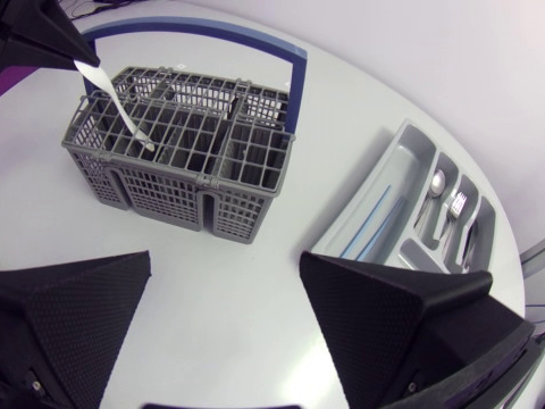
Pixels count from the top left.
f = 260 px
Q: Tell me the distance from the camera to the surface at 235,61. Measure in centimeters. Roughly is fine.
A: Close to 51 cm.
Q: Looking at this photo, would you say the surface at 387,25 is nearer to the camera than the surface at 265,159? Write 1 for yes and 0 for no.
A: 0
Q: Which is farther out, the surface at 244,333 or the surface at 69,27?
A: The surface at 244,333 lies farther out.
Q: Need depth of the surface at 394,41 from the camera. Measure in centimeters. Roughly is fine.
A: 53 cm.
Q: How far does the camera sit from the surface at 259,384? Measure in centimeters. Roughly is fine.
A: 23 cm from the camera.
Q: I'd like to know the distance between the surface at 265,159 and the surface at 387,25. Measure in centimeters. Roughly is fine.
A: Estimated: 60 cm.
